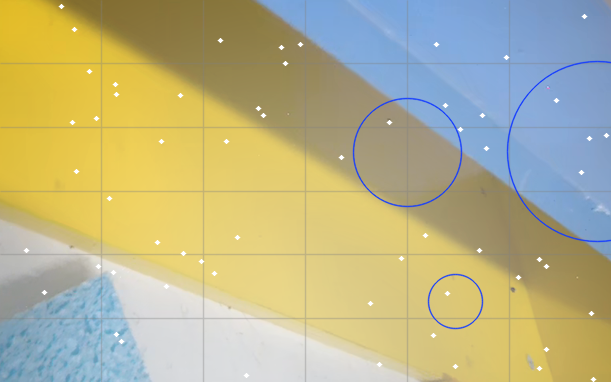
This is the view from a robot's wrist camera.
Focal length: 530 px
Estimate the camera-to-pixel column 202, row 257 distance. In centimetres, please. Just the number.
24.1

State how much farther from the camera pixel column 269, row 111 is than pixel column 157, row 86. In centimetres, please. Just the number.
6.7

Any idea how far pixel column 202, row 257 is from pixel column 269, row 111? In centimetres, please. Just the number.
10.8

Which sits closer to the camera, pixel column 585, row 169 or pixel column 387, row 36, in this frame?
pixel column 387, row 36

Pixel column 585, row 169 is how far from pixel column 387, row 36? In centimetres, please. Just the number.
9.7

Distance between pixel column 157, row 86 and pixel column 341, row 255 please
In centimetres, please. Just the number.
14.1

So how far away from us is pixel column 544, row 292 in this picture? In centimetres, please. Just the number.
49.9

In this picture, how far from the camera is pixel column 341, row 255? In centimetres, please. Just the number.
32.8

